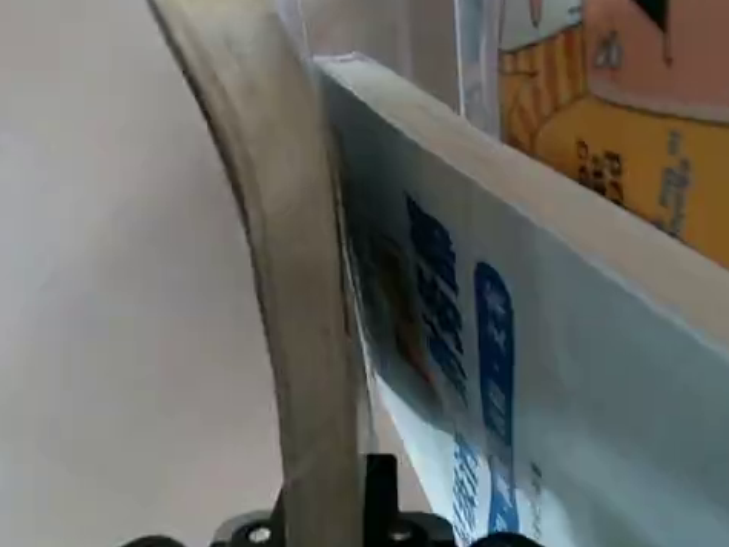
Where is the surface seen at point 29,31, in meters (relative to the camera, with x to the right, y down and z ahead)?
(-0.177, -0.128, 0.316)

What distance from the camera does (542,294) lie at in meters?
0.113

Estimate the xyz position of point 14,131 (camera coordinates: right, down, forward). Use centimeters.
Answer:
(-20.2, -8.2, 34.6)

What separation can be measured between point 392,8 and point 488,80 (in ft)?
0.582

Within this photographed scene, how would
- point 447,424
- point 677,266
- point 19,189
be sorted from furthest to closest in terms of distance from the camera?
point 19,189
point 447,424
point 677,266

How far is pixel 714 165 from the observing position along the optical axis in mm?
79

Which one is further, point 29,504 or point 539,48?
point 29,504

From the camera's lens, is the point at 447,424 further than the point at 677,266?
Yes

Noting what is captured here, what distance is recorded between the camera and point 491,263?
14.0 cm

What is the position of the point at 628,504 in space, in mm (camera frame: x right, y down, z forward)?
(51, 45, 113)

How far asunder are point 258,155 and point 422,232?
0.274ft

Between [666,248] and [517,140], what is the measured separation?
6.0cm

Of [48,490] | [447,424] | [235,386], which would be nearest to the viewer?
[447,424]

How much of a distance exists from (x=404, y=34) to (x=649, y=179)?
244 millimetres

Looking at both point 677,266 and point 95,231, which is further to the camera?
point 95,231

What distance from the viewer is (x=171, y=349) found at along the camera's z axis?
436 millimetres

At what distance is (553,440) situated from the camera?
0.448 feet

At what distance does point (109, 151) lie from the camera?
353 mm

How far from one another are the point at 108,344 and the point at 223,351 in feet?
0.270

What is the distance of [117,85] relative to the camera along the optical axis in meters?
0.333

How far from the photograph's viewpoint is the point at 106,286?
1.332ft

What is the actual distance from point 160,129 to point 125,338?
0.164m

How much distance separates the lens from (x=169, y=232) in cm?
38.4
